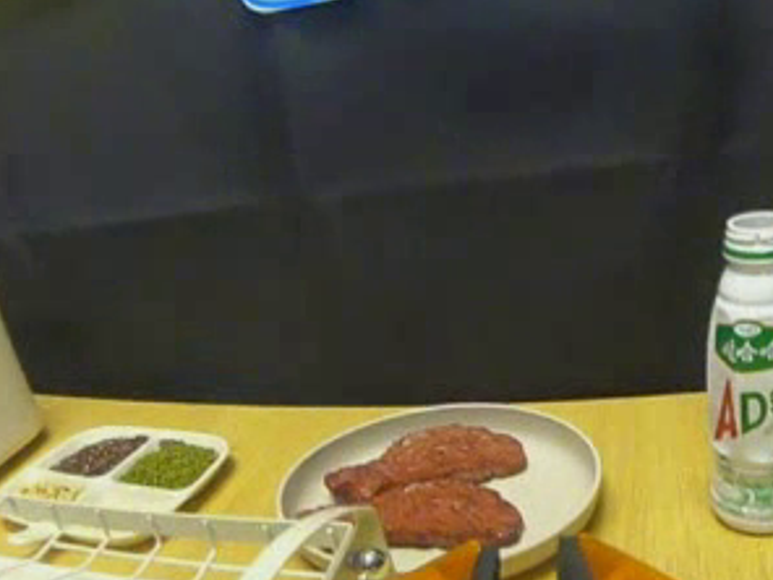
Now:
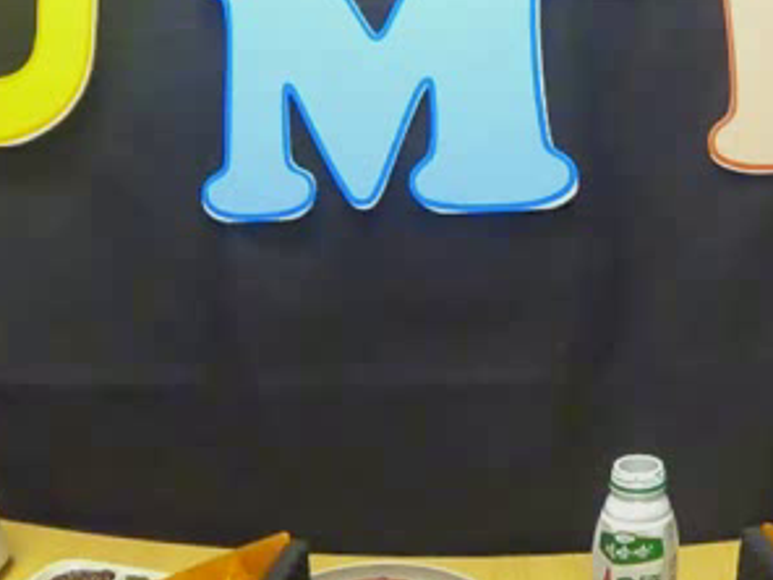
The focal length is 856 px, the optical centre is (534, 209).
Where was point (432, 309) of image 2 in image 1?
[509, 88]
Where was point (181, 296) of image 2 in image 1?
[228, 109]
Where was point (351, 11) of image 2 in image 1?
out of view
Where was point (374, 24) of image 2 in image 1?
out of view
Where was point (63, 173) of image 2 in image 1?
out of view
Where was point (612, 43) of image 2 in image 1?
out of view
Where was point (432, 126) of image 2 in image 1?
out of view
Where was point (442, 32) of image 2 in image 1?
out of view
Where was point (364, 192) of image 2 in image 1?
out of view
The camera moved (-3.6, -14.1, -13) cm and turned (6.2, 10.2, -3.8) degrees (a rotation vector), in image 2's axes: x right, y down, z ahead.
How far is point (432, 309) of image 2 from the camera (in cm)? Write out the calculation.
Same point in image 1: (509, 88)
Lens distortion: too large to triangulate
Depth by eye ≈ 76.6 cm
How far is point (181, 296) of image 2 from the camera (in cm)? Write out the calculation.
Same point in image 1: (228, 109)
Lens distortion: too large to triangulate
Depth by eye ≈ 76.2 cm
